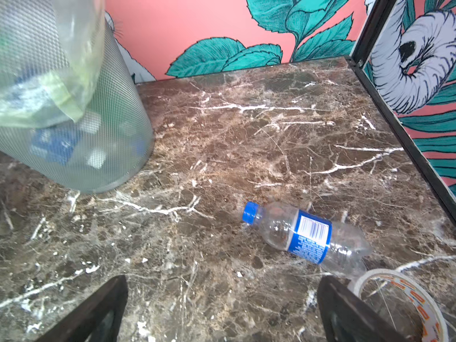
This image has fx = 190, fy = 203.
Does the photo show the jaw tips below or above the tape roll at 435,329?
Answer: Above.
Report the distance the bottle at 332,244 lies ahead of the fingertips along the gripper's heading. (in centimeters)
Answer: 10.9 centimeters.
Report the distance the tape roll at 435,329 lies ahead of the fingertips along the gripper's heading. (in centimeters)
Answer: 5.4 centimeters.
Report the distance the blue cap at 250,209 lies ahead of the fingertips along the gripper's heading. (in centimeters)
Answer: 16.5 centimeters.
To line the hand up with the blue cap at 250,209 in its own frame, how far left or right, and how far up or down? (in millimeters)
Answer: 46 millimeters to the right; 76 millimeters down.
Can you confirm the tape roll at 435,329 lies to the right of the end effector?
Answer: Yes.
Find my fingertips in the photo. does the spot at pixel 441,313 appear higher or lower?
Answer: Lower.
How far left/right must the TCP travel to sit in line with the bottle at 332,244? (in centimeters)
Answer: 13.6 centimeters to the right.
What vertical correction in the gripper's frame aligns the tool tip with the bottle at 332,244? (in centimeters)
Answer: 8.3 centimeters down.
